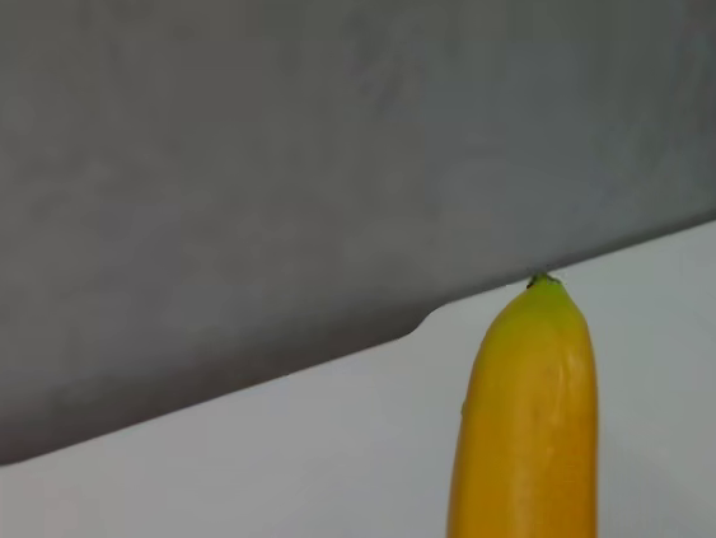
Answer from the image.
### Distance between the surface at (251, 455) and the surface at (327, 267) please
16.2 cm

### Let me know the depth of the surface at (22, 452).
56.3 cm

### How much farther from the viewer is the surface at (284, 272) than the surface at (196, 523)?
11.6 cm

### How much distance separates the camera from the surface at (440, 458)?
52.7 cm

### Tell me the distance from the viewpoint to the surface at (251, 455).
52.8 cm

